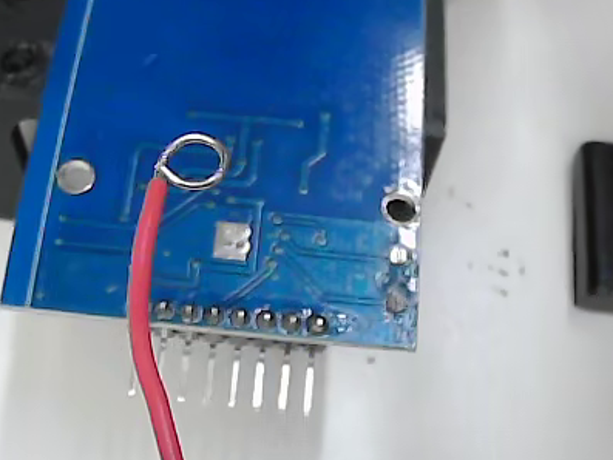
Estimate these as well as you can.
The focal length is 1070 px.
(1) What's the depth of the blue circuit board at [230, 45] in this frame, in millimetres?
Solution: 248 mm.
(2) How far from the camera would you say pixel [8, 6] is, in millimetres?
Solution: 260 mm.
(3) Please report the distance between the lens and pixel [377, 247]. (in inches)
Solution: 9.0 in.
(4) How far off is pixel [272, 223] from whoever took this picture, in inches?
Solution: 9.0 in.
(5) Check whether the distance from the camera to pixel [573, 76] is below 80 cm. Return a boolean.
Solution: True
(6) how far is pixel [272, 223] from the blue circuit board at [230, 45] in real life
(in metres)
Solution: 0.048 m.
